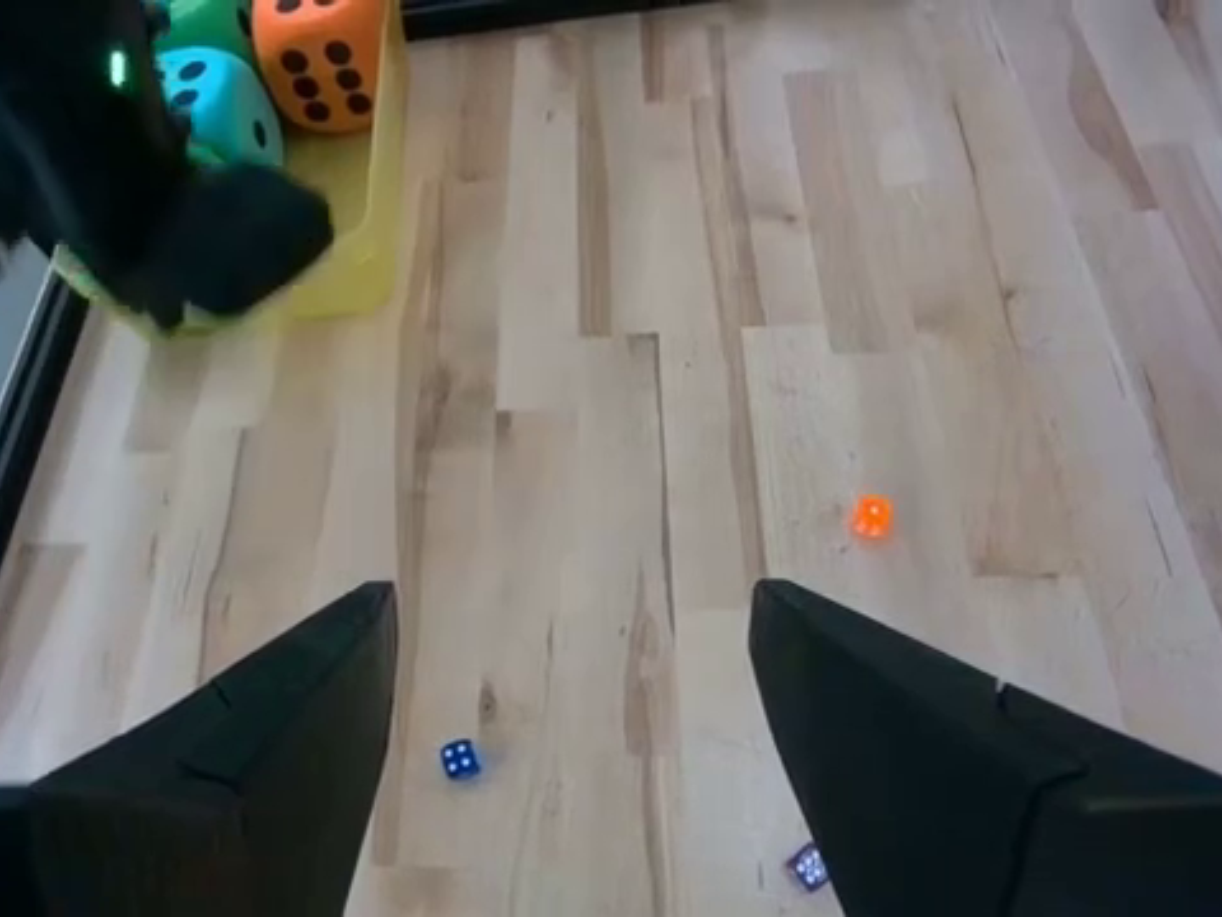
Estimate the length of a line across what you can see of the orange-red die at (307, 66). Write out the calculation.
Actual size: about 7.5 cm
Edges: (260, 66), (378, 66)
Apparent size = 378 - 260 = 118 px
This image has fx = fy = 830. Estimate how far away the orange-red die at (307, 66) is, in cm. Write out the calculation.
Depth = focal length * actual size / apparent size = 830 * 7.5 / 118 = 52.8 cm
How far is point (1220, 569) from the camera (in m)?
0.34
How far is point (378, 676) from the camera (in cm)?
9.4
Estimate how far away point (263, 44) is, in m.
0.51
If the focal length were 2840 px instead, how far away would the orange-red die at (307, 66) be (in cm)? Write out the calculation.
Depth = focal length * actual size / apparent size = 2840 * 7.5 / 118 = 180.5 cm
